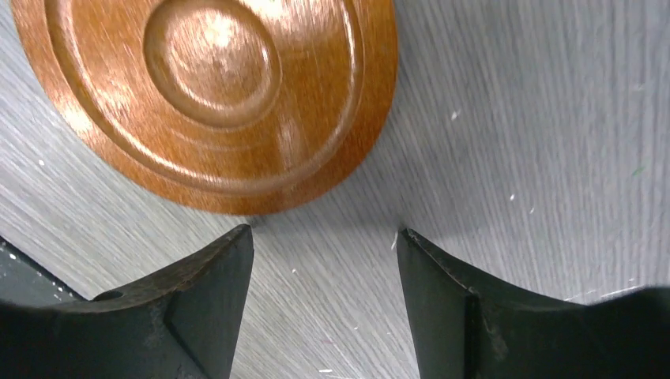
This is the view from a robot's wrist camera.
sensor-to-surface at 551,141 distance:
11.9 centimeters
range to the surface at 313,244:
15.6 centimeters
less depth (the surface at 478,220 vs the surface at 217,307):
the surface at 217,307
less depth (the surface at 254,160 vs the surface at 506,274):
the surface at 254,160
